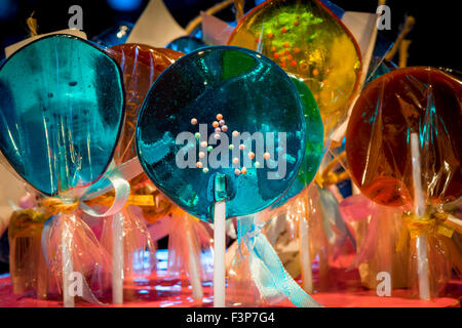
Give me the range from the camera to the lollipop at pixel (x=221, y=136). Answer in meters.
0.290 m
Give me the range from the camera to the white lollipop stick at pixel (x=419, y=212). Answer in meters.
0.341 m
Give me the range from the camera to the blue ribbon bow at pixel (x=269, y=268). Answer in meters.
0.314 m
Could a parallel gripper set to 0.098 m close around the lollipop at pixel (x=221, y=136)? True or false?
True
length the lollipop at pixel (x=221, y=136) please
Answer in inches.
3.9 in
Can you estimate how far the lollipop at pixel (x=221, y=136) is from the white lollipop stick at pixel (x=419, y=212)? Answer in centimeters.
10.6 cm
